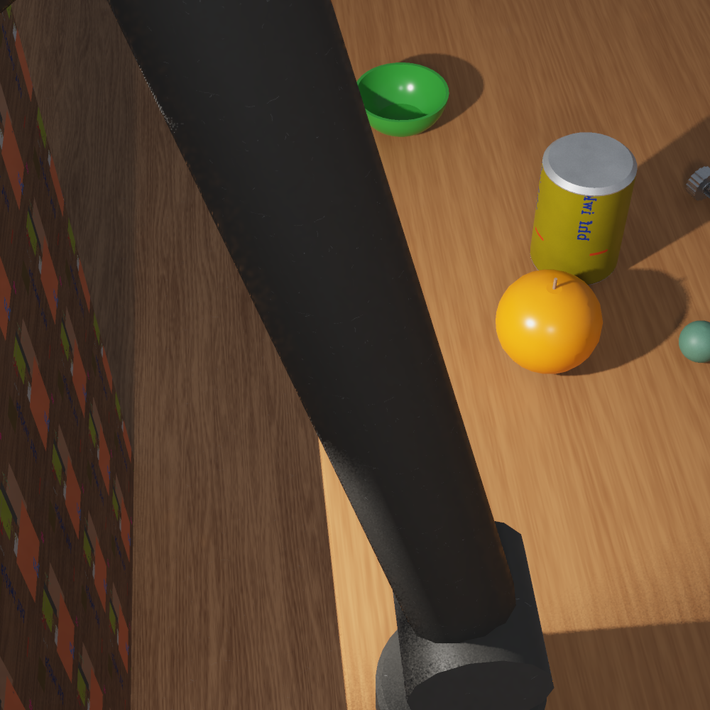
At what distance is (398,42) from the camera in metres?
1.23

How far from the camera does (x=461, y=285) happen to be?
39.81 inches

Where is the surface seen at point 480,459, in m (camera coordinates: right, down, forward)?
(0.093, 0.078, 0.898)

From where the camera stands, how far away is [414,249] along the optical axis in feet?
3.41

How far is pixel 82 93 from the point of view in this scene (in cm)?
261.9

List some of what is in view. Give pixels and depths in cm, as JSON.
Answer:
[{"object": "bowl", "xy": [402, 98], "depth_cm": 116.0}]

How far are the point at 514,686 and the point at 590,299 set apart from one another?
34.7cm

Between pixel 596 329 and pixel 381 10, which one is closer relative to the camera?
pixel 596 329

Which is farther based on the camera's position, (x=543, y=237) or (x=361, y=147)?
(x=543, y=237)

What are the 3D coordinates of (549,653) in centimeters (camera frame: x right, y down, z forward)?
(12.9, 19.8, 79.7)

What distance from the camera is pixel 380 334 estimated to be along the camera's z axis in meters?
0.45

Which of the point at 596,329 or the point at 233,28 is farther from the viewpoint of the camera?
the point at 596,329

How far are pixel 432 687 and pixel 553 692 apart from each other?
161 millimetres

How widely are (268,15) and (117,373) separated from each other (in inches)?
71.69

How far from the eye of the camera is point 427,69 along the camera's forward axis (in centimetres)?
114.2

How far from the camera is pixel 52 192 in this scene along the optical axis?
1.48 m

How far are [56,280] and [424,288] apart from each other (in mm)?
606

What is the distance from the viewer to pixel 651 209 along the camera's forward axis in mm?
1067
